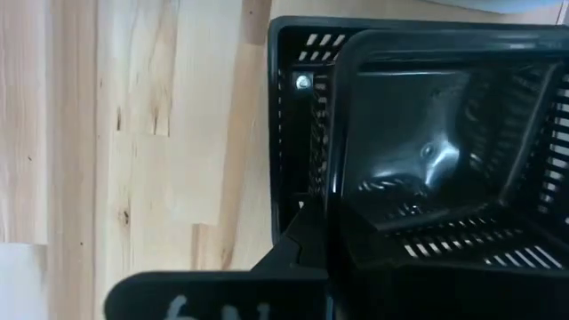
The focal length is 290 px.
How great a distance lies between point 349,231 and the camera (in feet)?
0.248

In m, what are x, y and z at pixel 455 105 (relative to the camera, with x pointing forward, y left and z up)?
(0.189, -0.111, 0.037)

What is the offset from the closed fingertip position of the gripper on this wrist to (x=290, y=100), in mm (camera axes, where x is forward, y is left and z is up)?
(64, 9, 55)

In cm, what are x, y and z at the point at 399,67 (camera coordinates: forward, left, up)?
(17.0, -6.6, 5.6)

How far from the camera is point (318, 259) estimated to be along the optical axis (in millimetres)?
62

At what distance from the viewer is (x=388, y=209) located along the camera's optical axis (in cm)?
19.2

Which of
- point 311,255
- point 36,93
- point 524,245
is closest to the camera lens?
point 311,255

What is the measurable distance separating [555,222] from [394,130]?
0.114 meters

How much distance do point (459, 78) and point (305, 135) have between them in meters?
0.106

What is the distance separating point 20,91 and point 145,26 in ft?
0.327

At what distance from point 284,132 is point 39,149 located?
18.7 centimetres

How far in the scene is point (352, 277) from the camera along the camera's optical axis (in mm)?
66

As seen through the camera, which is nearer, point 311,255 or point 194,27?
point 311,255

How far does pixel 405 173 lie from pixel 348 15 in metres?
0.130

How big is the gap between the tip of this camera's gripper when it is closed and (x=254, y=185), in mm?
137

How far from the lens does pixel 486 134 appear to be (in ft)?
0.637

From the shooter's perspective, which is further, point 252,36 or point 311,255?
point 252,36

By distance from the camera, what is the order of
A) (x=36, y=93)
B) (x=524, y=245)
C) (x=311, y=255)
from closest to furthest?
(x=311, y=255) → (x=524, y=245) → (x=36, y=93)

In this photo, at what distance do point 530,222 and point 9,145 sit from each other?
0.369m

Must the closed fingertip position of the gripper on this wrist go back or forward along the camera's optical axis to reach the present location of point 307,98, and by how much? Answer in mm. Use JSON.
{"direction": "forward", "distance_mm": 68}

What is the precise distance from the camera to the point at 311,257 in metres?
0.063

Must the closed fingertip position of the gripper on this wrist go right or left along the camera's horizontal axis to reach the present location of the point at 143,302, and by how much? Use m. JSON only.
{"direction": "left", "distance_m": 0.029}

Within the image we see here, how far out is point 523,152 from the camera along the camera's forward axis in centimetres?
19.0

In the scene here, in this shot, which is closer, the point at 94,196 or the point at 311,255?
the point at 311,255

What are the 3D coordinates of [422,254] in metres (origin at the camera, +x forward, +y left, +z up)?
(0.175, -0.082, -0.057)

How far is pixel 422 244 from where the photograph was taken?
18.1 cm

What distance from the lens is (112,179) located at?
224mm
